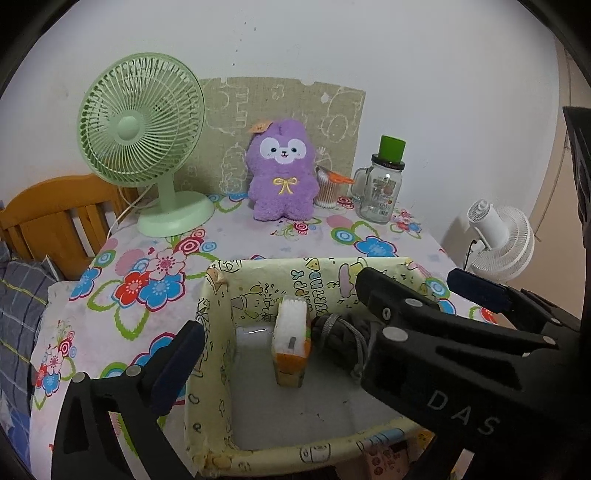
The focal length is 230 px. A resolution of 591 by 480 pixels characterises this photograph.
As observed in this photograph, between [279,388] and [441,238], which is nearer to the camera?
[279,388]

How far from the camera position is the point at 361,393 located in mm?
187

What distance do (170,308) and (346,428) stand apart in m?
0.243

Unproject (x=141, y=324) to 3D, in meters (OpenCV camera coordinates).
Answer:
(-0.195, 0.082, 0.226)

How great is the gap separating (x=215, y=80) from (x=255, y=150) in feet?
0.658

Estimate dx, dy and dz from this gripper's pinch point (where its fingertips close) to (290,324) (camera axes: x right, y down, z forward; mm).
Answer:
(-5, 14, 33)

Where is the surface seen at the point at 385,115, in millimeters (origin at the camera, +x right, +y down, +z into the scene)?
(215, -352, 451)

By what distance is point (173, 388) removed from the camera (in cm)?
6.9

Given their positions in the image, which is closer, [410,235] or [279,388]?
[279,388]

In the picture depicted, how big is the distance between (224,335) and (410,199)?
2.107 ft

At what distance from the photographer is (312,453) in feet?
0.262

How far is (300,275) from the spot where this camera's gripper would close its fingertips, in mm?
69

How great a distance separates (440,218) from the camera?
675 mm

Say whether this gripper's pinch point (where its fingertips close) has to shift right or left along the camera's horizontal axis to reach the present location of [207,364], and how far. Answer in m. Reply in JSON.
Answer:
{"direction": "left", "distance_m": 0.057}

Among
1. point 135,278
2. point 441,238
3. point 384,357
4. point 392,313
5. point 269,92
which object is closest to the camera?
point 384,357

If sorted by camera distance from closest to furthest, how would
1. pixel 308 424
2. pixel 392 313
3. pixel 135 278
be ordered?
1. pixel 392 313
2. pixel 308 424
3. pixel 135 278

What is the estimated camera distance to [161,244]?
0.351 metres

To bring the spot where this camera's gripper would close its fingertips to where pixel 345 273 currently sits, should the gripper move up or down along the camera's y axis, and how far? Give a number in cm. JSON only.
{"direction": "up", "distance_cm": 2.1}

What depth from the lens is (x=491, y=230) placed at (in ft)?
1.653

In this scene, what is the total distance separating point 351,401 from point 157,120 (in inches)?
15.77

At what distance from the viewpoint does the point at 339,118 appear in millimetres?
450

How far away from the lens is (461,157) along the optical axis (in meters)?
0.534

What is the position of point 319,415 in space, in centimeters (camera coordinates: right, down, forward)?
(1.9, 14.2, 16.9)

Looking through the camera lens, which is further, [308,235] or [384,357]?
[308,235]

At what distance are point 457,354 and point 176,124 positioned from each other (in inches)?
13.94

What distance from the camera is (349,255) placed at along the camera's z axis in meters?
0.372

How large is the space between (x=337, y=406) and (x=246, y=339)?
0.377ft
